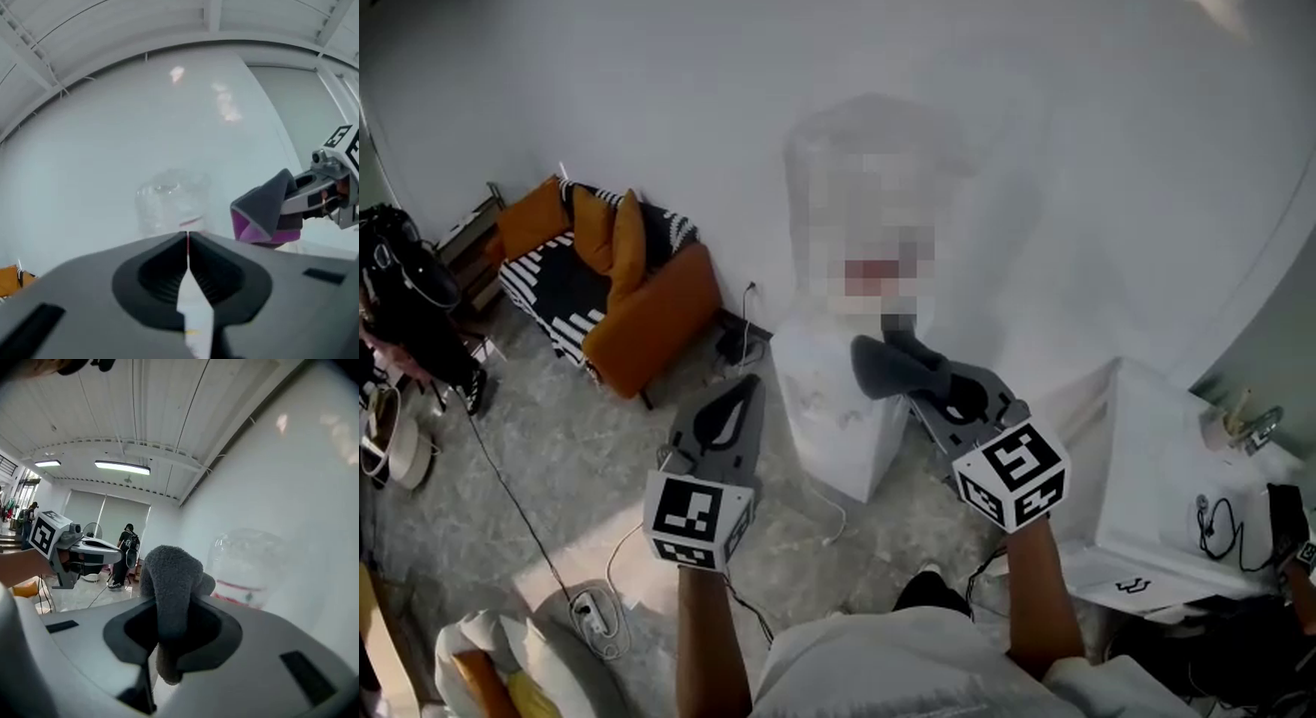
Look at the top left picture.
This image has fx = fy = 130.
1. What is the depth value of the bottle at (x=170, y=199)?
about 40.7 centimeters
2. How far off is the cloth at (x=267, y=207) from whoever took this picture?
about 17.8 centimeters
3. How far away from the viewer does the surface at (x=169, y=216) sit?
about 38.8 centimeters
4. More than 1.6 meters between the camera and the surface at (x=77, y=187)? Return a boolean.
false
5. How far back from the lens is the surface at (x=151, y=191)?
about 41.1 centimeters
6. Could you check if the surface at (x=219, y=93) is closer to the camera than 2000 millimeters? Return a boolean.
true
